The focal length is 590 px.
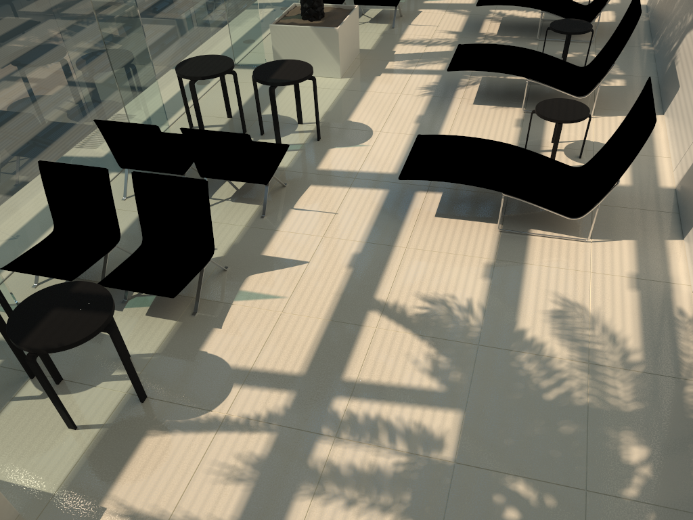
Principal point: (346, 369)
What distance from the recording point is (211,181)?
6536 millimetres

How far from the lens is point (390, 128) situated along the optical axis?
7.23m

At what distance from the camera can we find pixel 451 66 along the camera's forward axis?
7.34 metres

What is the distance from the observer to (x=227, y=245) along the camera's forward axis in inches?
224

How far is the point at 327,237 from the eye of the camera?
18.7 feet

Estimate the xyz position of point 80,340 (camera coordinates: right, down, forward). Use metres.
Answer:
(-1.67, -0.19, 3.71)

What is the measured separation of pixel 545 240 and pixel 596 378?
1734 mm

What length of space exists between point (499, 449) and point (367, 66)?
271 inches

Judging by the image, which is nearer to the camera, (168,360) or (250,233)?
(168,360)

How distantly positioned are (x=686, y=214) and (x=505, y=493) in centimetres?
362

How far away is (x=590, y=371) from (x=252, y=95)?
613cm

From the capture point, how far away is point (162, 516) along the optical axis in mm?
3693

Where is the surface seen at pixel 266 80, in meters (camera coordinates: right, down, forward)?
(-0.87, -3.15, 6.43)

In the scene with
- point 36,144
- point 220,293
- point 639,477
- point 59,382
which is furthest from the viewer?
point 36,144

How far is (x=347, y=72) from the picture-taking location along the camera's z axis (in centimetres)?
851

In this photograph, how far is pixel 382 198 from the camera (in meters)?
6.14

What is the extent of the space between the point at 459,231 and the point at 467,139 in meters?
1.04

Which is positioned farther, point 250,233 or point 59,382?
point 250,233

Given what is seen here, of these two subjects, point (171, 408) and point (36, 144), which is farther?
point (36, 144)

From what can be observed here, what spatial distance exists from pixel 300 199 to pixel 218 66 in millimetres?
2056

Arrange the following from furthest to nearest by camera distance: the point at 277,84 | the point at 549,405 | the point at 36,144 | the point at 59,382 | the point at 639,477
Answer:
the point at 277,84, the point at 36,144, the point at 59,382, the point at 549,405, the point at 639,477

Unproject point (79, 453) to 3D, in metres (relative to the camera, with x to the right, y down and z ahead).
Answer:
(-1.83, 0.58, 4.05)

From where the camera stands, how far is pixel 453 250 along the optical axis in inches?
215
